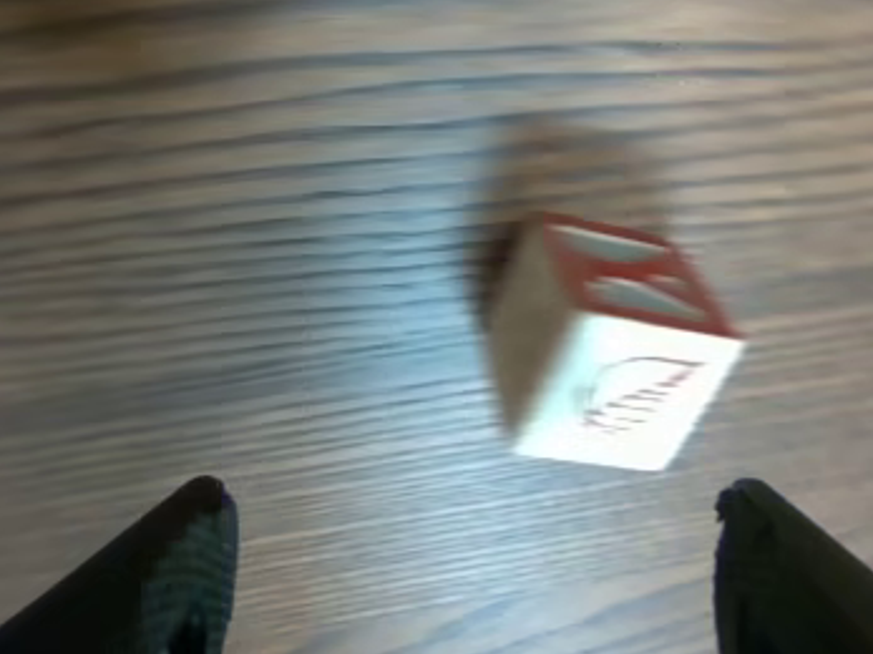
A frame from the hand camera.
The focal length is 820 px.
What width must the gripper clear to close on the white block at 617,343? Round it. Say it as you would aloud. Four centimetres.
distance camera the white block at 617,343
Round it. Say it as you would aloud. Thirteen centimetres.
